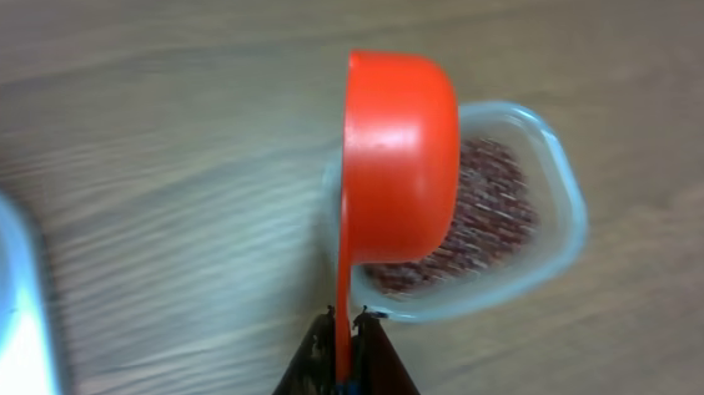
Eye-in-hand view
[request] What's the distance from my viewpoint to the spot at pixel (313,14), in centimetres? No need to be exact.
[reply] 34 centimetres
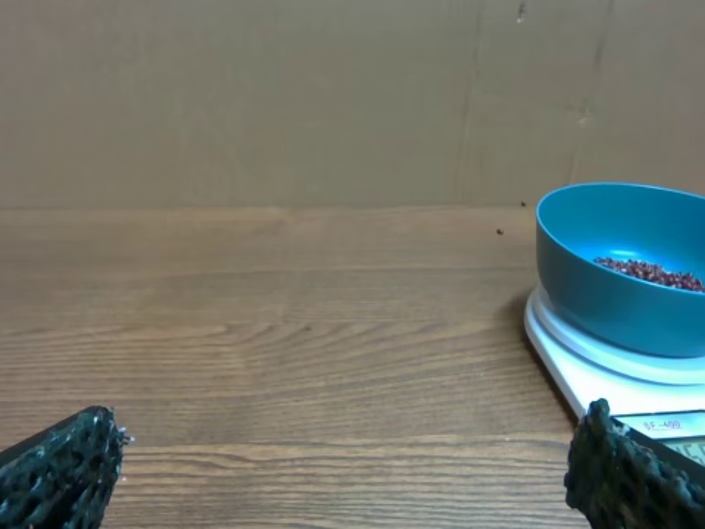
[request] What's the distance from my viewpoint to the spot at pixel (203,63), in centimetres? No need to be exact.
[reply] 53 centimetres
